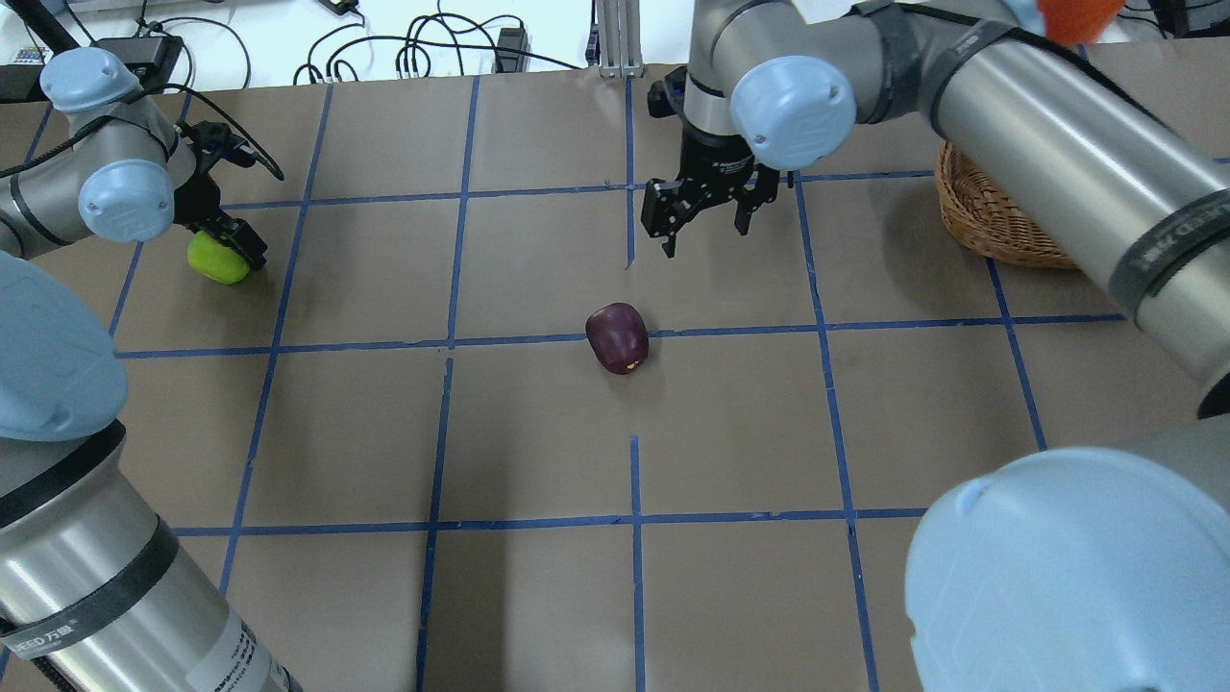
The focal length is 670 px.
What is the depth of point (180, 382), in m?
0.894
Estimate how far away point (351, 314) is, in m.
0.919
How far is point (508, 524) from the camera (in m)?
0.792
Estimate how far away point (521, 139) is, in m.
1.035
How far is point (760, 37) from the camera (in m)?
0.471
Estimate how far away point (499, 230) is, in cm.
96.3
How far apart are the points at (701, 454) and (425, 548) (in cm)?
34.4
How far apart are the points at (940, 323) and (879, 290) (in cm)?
8.5
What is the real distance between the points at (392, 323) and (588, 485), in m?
0.350
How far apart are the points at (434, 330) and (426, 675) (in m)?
0.419
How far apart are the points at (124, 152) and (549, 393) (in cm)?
50.5
